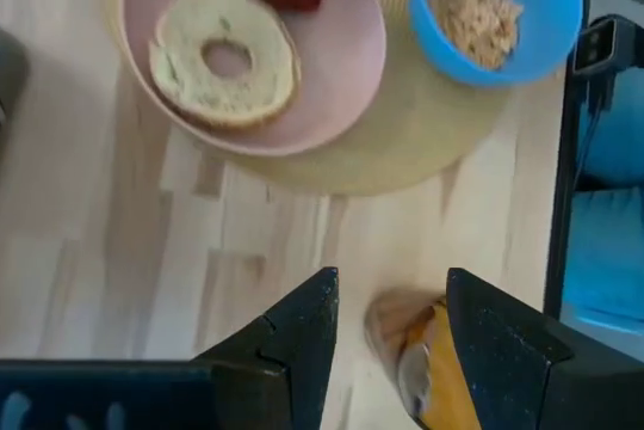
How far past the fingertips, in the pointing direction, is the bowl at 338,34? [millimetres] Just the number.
273

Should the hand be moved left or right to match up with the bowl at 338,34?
left

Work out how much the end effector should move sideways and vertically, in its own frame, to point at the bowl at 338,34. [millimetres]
33 left, 91 up

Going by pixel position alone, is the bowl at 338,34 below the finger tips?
no

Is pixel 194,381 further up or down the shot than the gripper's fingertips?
down

